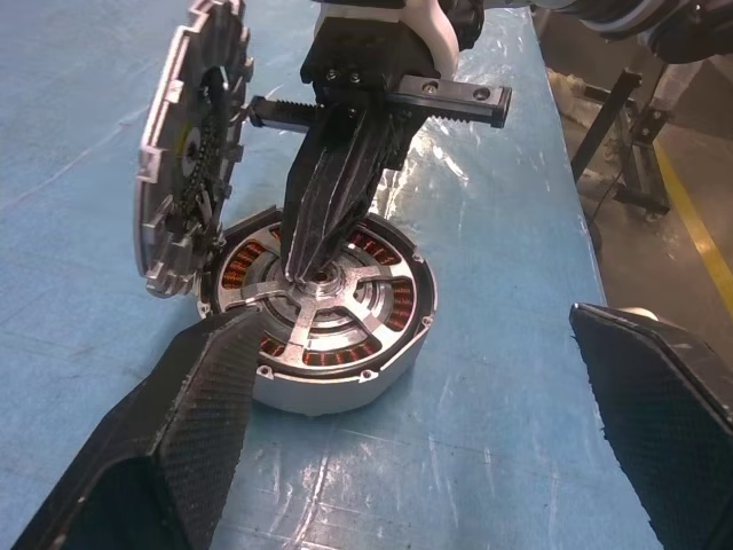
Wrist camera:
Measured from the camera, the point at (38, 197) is 227mm away.
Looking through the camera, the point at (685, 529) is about 68mm away.
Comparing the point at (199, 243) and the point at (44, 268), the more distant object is the point at (44, 268).
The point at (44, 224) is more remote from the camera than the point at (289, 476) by 61mm.
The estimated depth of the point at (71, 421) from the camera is 156mm.
